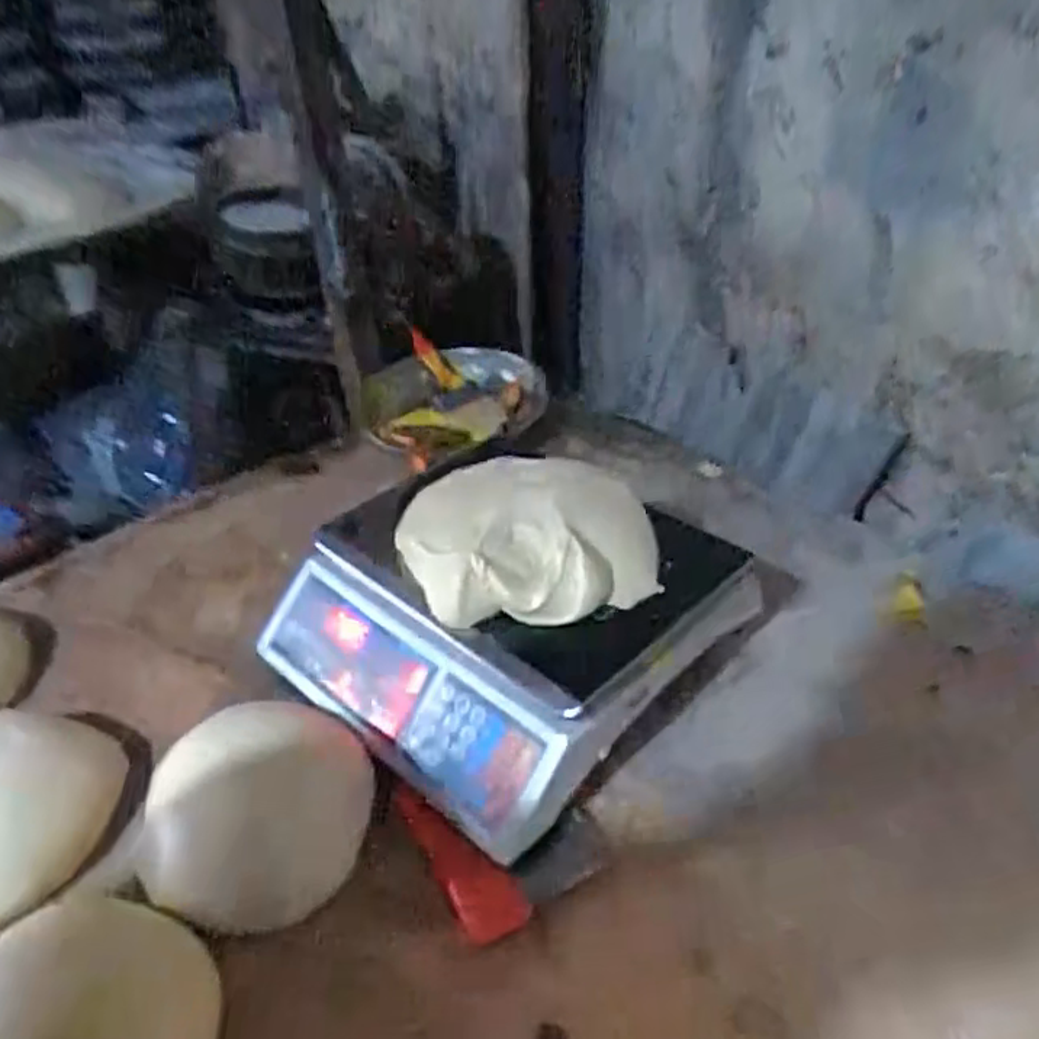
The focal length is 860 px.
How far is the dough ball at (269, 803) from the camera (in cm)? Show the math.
Opposite edges: (143, 817), (371, 817)
Actual size ≈ 16.5 cm
Apparent size = 371 - 143 = 228 px
Distance from the camera = focal length * actual size / apparent size = 860 * 16.5 / 228 = 62.2 cm
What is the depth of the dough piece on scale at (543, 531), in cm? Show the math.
Opposite edges: (394, 543), (657, 538)
Actual size ≈ 21.6 cm
Apparent size = sqrt((657 - 394)^2 + (543 - 538)^2) = 263 px
Distance from the camera = focal length * actual size / apparent size = 860 * 21.6 / 263 = 70.6 cm
